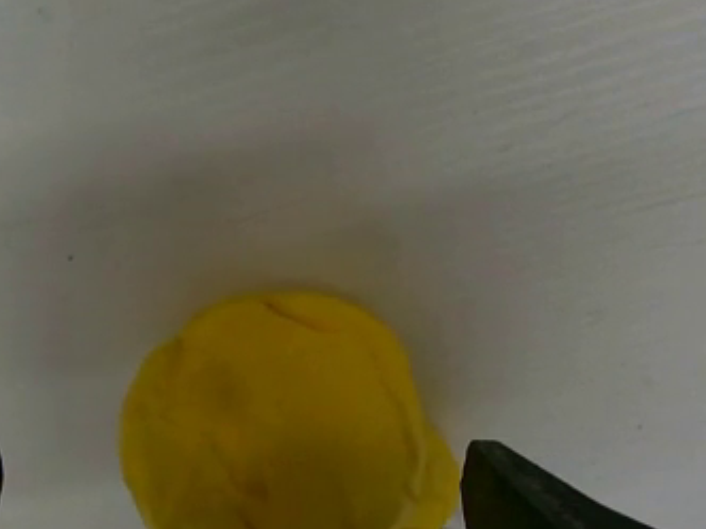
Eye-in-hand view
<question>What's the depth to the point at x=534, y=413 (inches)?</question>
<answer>8.3 inches.</answer>
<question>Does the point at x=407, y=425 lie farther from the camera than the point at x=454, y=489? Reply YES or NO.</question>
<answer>NO.</answer>
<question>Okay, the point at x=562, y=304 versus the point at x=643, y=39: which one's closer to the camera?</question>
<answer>The point at x=643, y=39.</answer>
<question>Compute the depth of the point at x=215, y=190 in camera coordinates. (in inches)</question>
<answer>6.9 inches.</answer>
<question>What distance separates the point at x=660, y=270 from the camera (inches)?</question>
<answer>7.6 inches.</answer>
